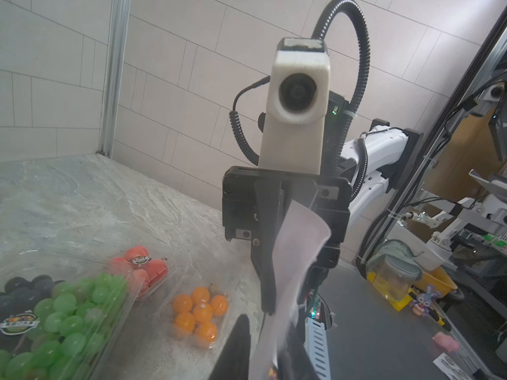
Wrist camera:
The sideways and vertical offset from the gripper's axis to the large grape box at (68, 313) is 209 millimeters left and 115 millimeters down.
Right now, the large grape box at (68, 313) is 254 millimeters from the gripper tips.
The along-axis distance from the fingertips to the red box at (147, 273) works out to 195 millimeters.
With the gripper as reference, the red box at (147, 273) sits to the left.
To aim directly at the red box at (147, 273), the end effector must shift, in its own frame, down.
